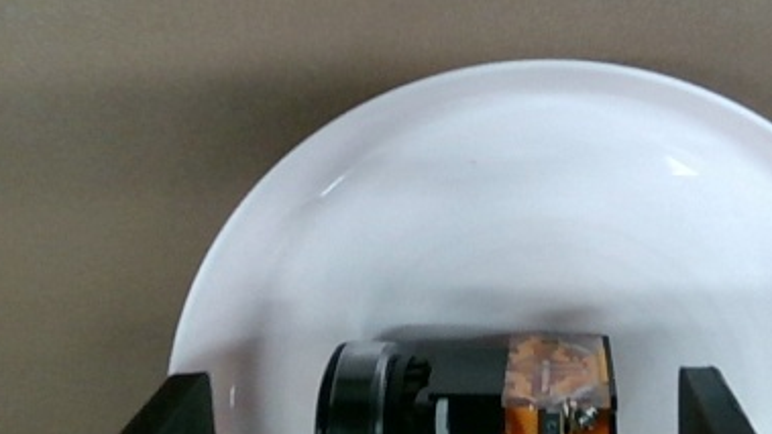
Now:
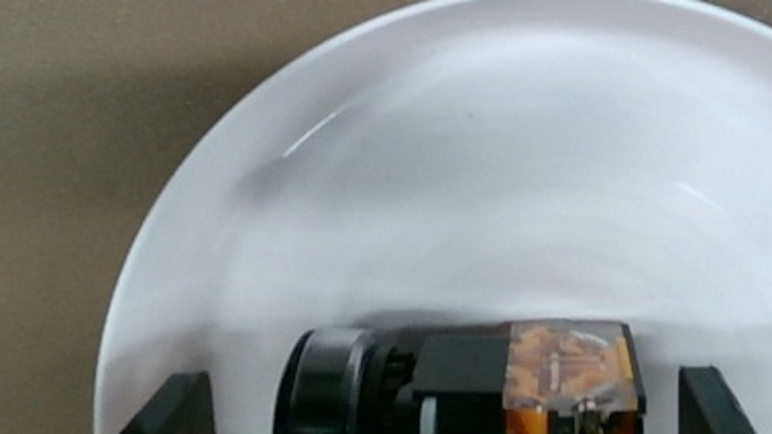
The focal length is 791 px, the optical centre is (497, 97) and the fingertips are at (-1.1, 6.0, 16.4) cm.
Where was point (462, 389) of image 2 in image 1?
[468, 392]
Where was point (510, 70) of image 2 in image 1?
[506, 125]
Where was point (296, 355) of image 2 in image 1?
[332, 364]
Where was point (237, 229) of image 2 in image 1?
[281, 258]
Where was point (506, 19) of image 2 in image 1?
[503, 85]
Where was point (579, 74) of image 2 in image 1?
[564, 128]
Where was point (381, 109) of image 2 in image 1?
[399, 157]
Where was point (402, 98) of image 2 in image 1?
[416, 149]
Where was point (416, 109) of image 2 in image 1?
[428, 157]
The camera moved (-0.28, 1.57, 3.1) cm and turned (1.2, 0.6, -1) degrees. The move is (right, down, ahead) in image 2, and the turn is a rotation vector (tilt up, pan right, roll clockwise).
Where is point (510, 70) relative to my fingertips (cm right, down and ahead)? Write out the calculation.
Same point in image 1: (506, 125)
Lens distortion: small
Without the rotation = (506, 125) rotated by (-1.2, -0.6, 1) degrees = (497, 142)
Shift in y = 142 - 70 = 72 px
Pixels from centre = 142 - 97 = 45 px
Depth = (focal length * move down - pixels from centre * move ahead) / shift = (791 * 1.57 - 45 * 3.1) / 72 = (1241.87 - 139.5) / 72 = 1102.37 / 72 = 15.3 cm
Right of the camera = (x - centre x) * depth / focal length = (510 - 497) * 15.3 / 791 = 0.3 cm
Down from the camera = (y - centre y) * depth / focal length = (70 - 97) * 15.3 / 791 = -0.5 cm
From the fingertips = (right, down, depth) - fingertips = (0.3, -0.5, 15.3) - (-1.1, 6.0, 16.4) = (1.4, -6.5, -1.1) cm
Between the fingers? no
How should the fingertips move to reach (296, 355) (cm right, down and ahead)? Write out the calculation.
Same point in image 1: (332, 364)
Lens distortion: small
Without the rotation = (332, 364) rotated by (-1.2, -0.6, 1) degrees = (317, 380)
Shift in y = 380 - 355 = 25 px
Pixels from centre = 380 - 97 = 283 px
Depth = (focal length * move down - pixels from centre * move ahead) / shift = (791 * 1.57 - 283 * 3.1) / 25 = (1241.87 - 877.3) / 25 = 364.57 / 25 = 14.6 cm
Right of the camera = (x - centre x) * depth / focal length = (296 - 497) * 14.6 / 791 = -3.7 cm
Down from the camera = (y - centre y) * depth / focal length = (355 - 97) * 14.6 / 791 = 4.8 cm
From the fingertips = (right, down, depth) - fingertips = (-3.7, 4.8, 14.6) - (-1.1, 6.0, 16.4) = (-2.6, -1.2, -1.8) cm
Between the fingers? maybe
